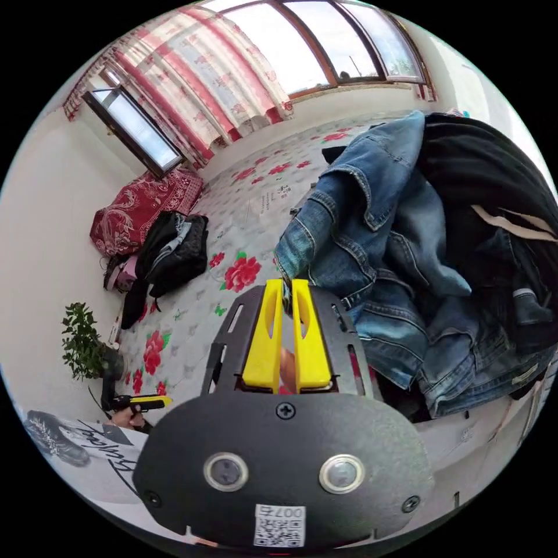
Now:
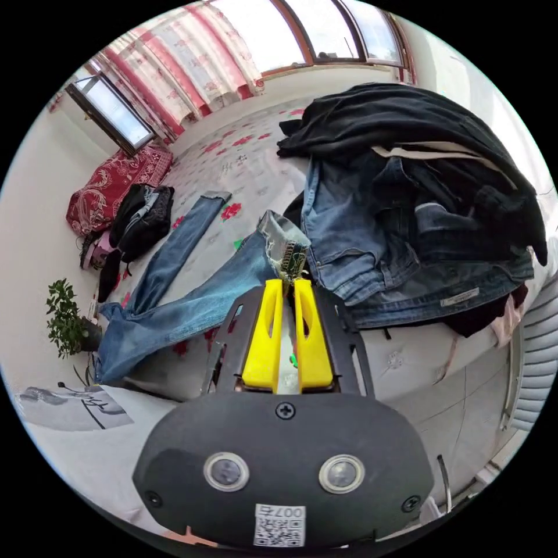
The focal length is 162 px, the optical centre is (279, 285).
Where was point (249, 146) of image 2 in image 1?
[288, 175]
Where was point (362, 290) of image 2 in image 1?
[461, 382]
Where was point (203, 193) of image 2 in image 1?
[242, 228]
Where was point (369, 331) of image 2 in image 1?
[452, 414]
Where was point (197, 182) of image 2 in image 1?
[234, 213]
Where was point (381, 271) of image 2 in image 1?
[472, 353]
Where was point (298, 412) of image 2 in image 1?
on the gripper
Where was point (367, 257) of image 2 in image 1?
[463, 339]
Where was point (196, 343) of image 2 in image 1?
hidden
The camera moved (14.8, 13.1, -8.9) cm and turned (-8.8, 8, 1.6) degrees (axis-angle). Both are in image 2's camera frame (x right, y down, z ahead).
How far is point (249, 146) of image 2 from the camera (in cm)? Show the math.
Same point in image 1: (288, 175)
Lens distortion: too large to triangulate
Depth ~ 91.8 cm
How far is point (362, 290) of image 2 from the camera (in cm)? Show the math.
Same point in image 1: (461, 382)
Lens distortion: too large to triangulate
Depth ~ 30.3 cm
